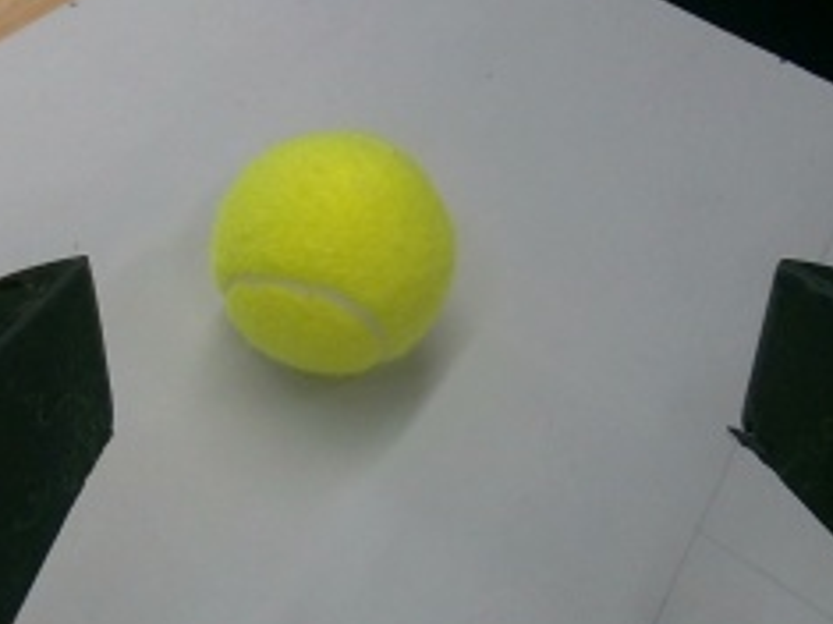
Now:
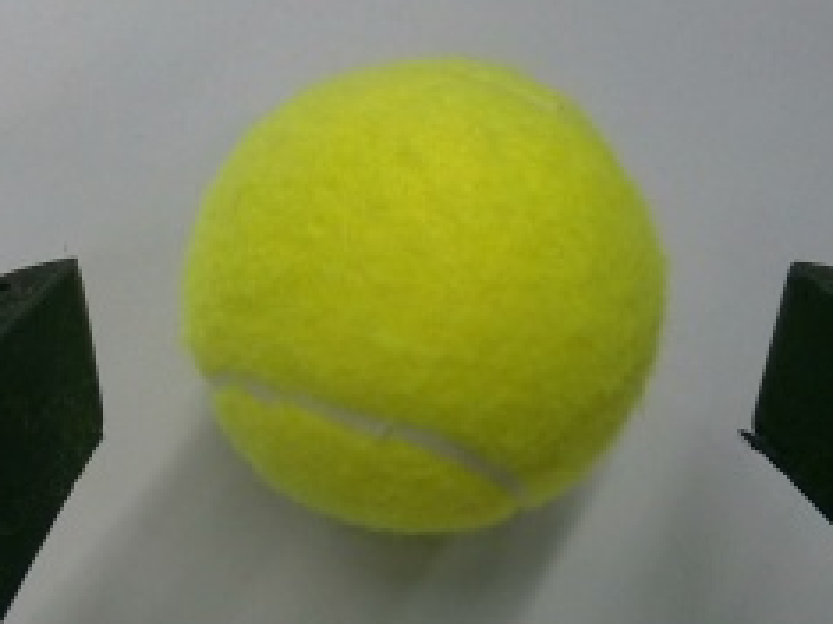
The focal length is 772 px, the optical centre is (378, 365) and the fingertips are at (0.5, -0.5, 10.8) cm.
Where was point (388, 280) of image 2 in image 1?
[311, 220]
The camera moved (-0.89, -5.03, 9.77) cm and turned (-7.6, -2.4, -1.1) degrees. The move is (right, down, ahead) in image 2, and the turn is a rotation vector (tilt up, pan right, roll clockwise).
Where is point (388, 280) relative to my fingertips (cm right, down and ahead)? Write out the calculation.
Same point in image 1: (311, 220)
Lens distortion: small
With the camera's turn undone = (311, 220) rotated by (7.6, 2.4, 1.1) degrees = (346, 110)
Parallax in y = 110 − 280 = -170 px
Pixels from centre = 110 − 365 = -255 px
Depth = (focal length × move down − pixels from centre × move ahead) ÷ parallax = (772 × (-5.03) − (-255) × 9.77) ÷ (-170) = (-3883.16 − (-2491.35)) ÷ (-170) = -1391.81 ÷ (-170) = 8.2 cm
Right of the camera = (x − centre x) × depth ÷ focal length = (388 − 378) × 8.2 ÷ 772 = 0.1 cm
Down from the camera = (y − centre y) × depth ÷ focal length = (280 − 365) × 8.2 ÷ 772 = -0.9 cm
From the fingertips = (right, down, depth) − fingertips = (0.1, -0.9, 8.2) − (0.5, -0.5, 10.8) = (-0.4, -0.4, -2.6) cm
Between the fingers? maybe
